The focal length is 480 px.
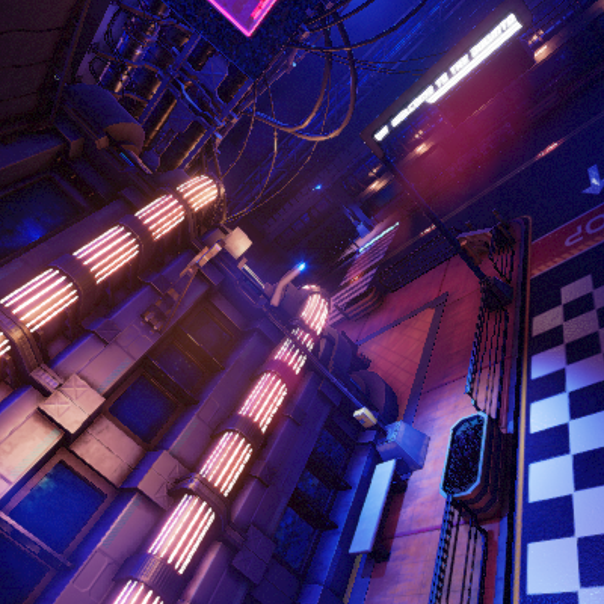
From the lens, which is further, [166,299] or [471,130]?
[471,130]

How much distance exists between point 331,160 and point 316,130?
281 inches

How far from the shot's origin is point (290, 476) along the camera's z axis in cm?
1159

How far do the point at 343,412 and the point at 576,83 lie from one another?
2844cm

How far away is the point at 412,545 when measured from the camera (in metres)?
10.6

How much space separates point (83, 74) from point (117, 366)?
12650 mm

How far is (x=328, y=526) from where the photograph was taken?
12118mm

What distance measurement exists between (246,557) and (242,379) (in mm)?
3905

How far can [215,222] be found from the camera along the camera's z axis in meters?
15.2

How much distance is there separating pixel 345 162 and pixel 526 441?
33298mm

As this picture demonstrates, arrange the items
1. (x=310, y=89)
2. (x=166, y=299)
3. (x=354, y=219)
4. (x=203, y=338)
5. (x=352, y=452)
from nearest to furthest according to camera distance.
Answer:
(x=166, y=299) < (x=203, y=338) < (x=352, y=452) < (x=354, y=219) < (x=310, y=89)

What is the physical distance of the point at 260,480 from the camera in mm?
10993

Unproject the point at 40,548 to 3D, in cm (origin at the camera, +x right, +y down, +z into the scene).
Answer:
(-433, 412, 838)

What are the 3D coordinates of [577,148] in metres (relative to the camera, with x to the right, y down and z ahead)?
(12.96, -7.18, 21.79)

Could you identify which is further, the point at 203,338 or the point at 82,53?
the point at 82,53

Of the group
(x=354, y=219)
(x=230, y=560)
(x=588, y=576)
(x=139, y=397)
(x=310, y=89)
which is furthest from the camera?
(x=310, y=89)

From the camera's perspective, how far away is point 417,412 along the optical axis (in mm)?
14566

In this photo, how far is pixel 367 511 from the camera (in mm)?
11506

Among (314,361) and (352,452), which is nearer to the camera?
(314,361)

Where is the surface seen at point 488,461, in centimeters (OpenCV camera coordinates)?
(396, 336, 992)

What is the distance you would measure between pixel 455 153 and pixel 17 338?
35.4 metres

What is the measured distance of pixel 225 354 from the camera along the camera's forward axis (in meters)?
12.7

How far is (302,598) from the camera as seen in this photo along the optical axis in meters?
10.7
